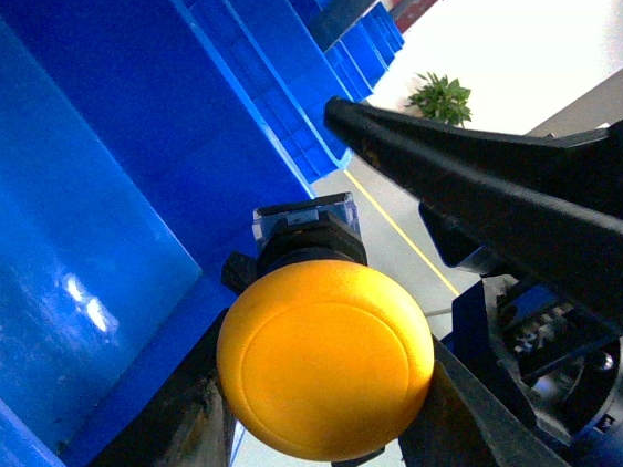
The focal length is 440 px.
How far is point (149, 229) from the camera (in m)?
0.454
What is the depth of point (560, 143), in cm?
12.6
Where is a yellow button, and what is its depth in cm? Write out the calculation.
Location: (324, 357)
Edge pixels: (325, 260), (325, 460)
Span in the image = 460 − 260 = 200 px
Actual span ≈ 3.5 cm
Depth = focal length × actual span ÷ span in the image = 440 × 3.5 ÷ 200 = 7.7 cm
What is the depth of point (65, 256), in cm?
37.8
